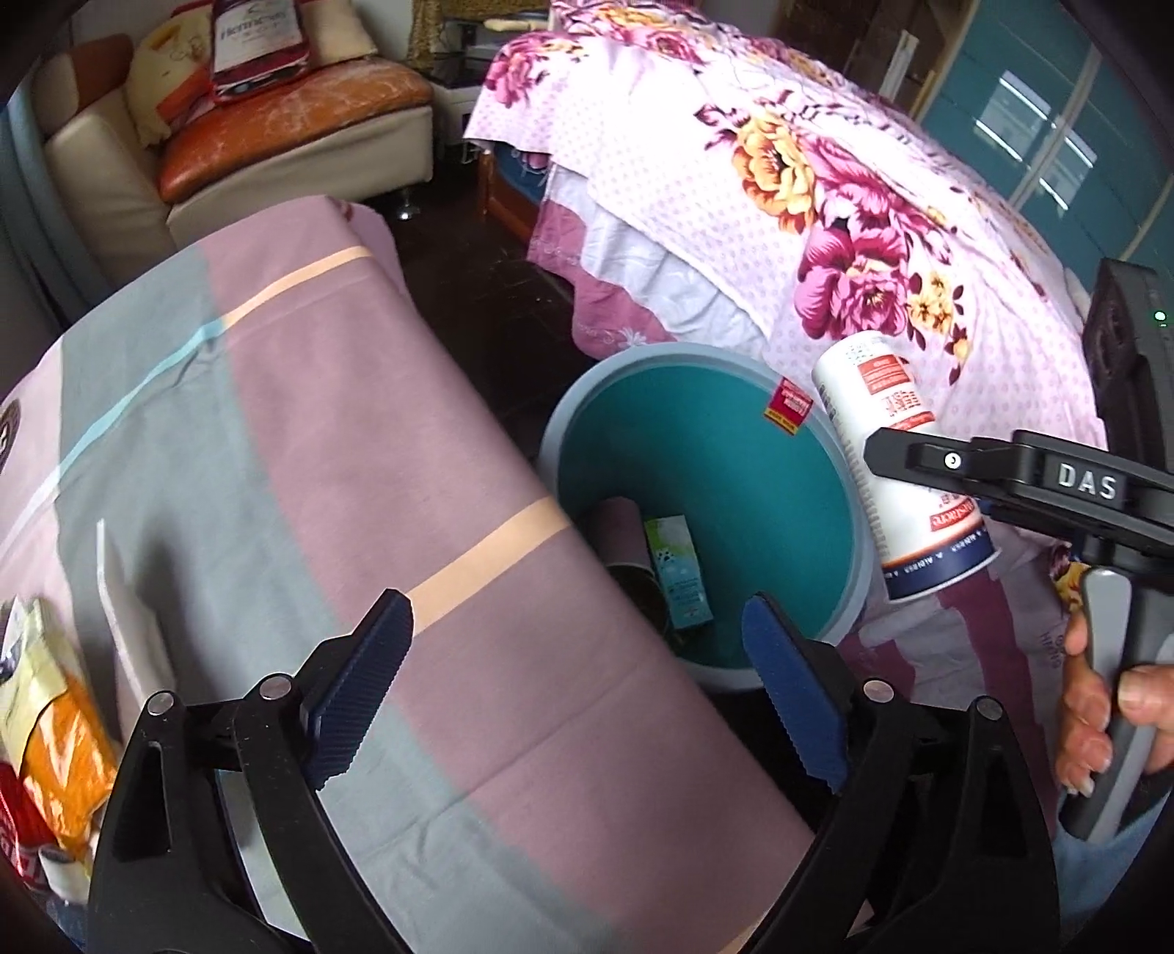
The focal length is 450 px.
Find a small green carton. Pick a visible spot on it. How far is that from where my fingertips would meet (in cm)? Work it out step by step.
Where the fingertips would meet: pixel (573, 595), depth ~ 13.1 cm
Small green carton: pixel (679, 573), depth ~ 45.9 cm
Ahead = object depth - fingertip depth = 45.9 - 13.1 = 32.8 cm
Right of the fingertips ~ 11.0 cm
Down from the fingertips ~ 6.5 cm
Distance = sqrt(ahead**2 + right**2 + down**2) = sqrt(32.8**2 + 11.0**2 + 6.5**2) = 35.2 cm
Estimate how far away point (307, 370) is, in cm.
19.1
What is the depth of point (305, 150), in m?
0.62
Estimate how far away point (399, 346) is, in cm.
20.6
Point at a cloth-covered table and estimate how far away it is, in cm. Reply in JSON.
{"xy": [293, 456], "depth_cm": 17.2}
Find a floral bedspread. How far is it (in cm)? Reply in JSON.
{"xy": [808, 183], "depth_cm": 27.7}
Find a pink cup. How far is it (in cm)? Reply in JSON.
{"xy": [624, 536], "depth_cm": 44.9}
